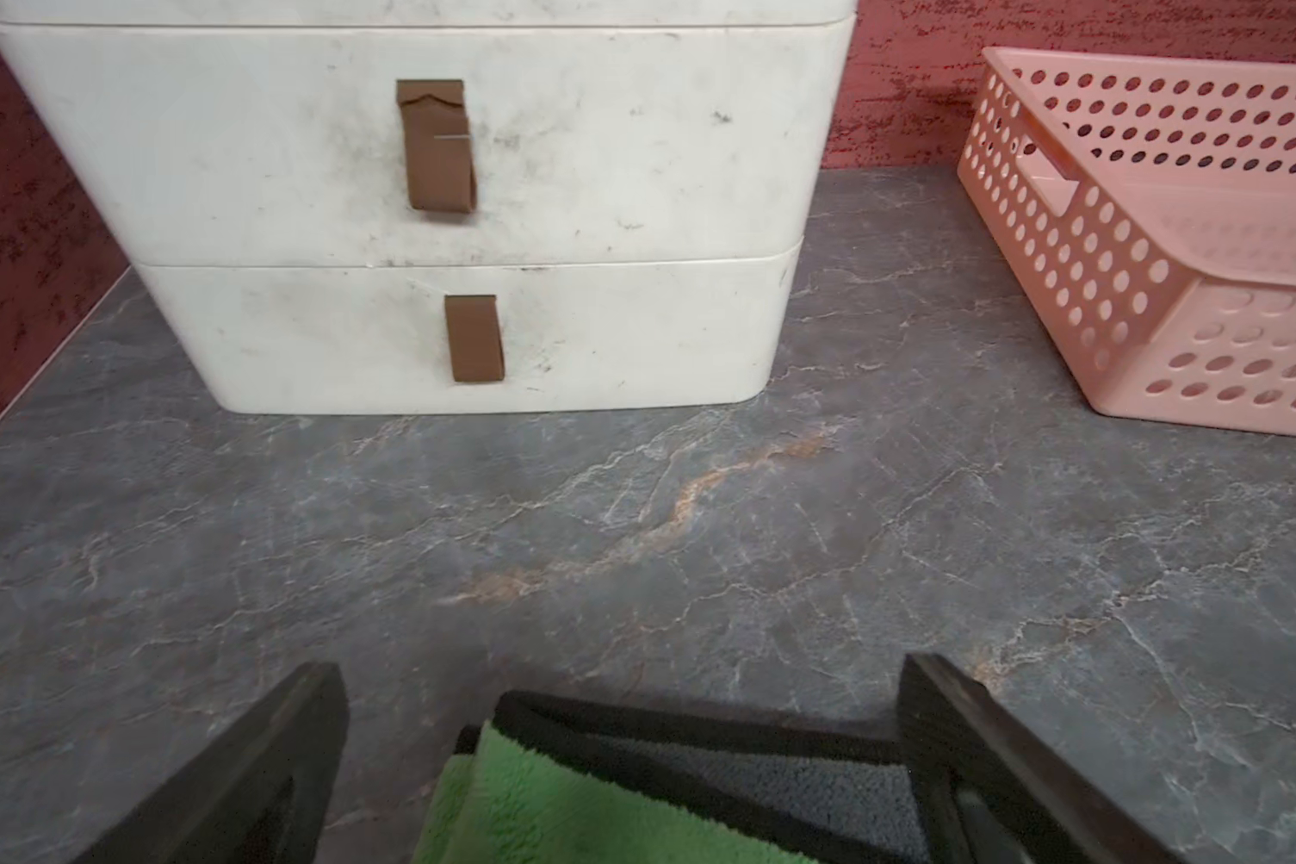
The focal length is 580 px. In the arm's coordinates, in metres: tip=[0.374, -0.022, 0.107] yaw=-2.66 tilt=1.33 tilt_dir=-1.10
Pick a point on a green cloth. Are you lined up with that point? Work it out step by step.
Green cloth: pixel (520, 818)
Spot straight below the gripper: (617, 805)
Offset right in the image ~ -0.023 m
Offset up in the image ~ -0.004 m
Image right, in the arm's axes = (cos(yaw), sin(yaw)) = (cos(-2.66), sin(-2.66)) = (-0.886, -0.463)
Image up, in the arm's axes = (-sin(yaw), cos(yaw)) = (0.463, -0.886)
Move = offset right * image right + offset up * image up = -0.023 * (-0.886, -0.463) + (-0.004) * (0.463, -0.886) = (0.019, 0.014) m
Target = tip + move = (0.374, -0.022) + (0.019, 0.014) = (0.393, -0.008) m
Length of the move = sqrt(0.019**2 + 0.014**2) = 0.024 m
Lined up (within 0.02 m)? 0.024 >= 0.02, so no
